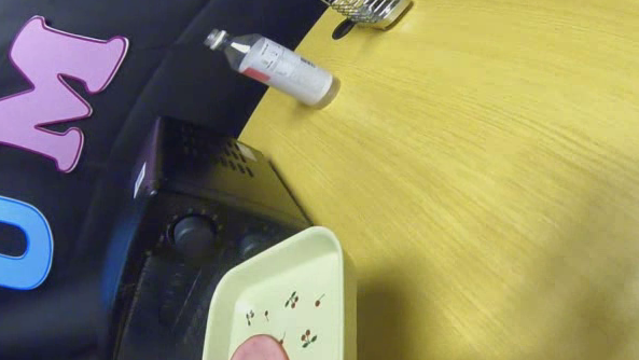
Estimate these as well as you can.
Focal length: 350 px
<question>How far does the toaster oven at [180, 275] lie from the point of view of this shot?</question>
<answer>Somewhere near 30.5 cm.</answer>
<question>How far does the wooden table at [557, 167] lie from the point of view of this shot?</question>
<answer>Somewhere near 21.0 cm.</answer>
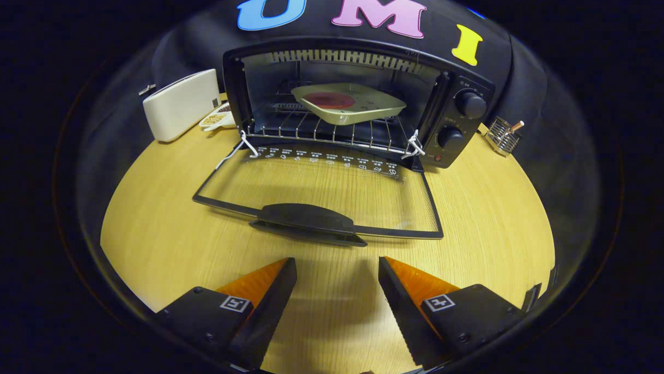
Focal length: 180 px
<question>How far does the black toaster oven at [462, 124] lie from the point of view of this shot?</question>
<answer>Somewhere near 17.1 cm.</answer>
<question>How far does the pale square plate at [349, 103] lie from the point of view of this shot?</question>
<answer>Somewhere near 21.6 cm.</answer>
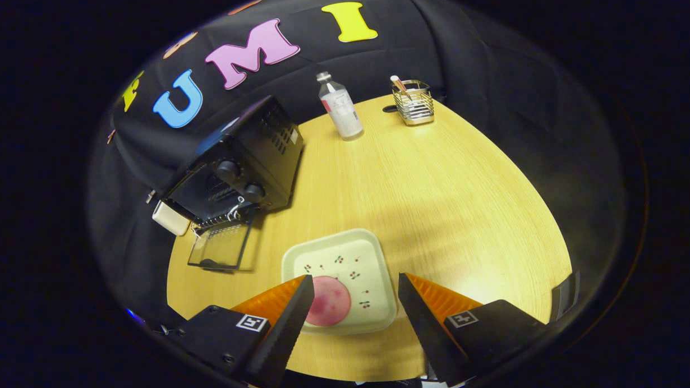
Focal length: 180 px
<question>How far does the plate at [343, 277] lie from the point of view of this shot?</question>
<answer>Somewhere near 21.5 cm.</answer>
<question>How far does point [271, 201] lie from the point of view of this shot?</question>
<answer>Somewhere near 32.0 cm.</answer>
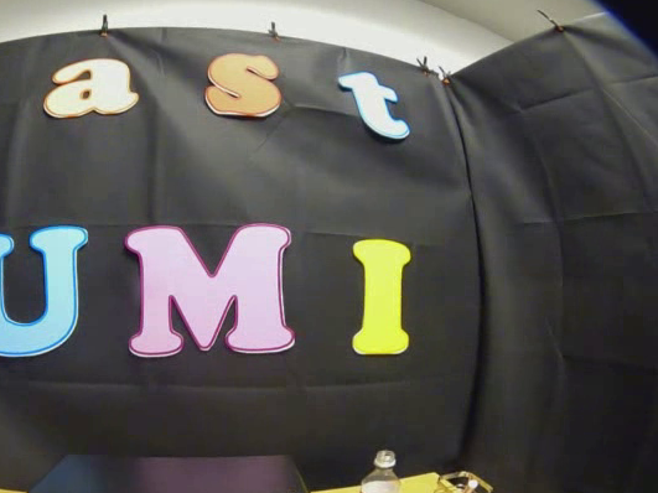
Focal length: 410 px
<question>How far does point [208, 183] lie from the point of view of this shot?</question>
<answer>Somewhere near 89.1 cm.</answer>
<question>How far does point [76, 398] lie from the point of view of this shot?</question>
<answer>Somewhere near 64.5 cm.</answer>
